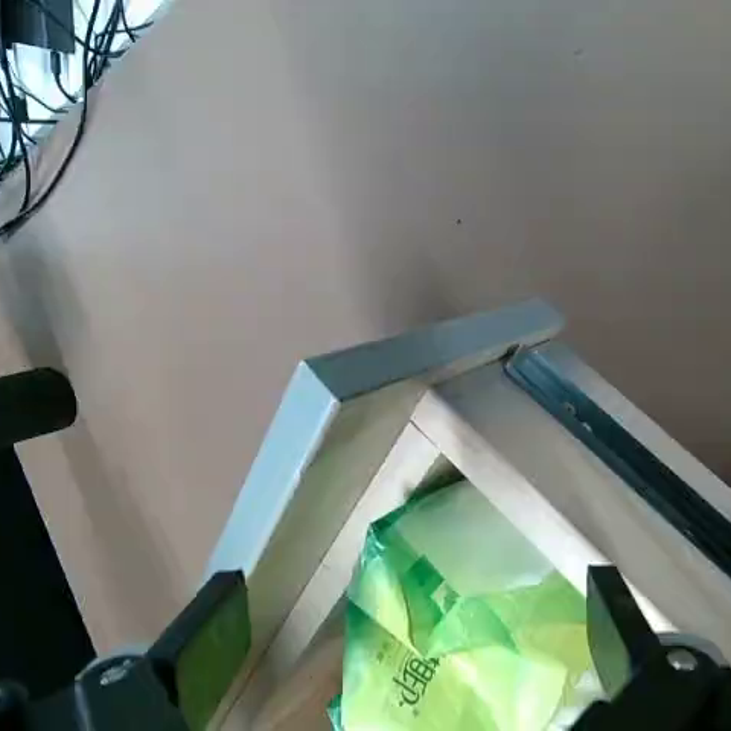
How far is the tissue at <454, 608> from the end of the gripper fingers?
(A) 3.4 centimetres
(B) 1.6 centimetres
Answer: A
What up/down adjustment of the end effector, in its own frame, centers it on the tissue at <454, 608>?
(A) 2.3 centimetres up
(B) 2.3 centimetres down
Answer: B
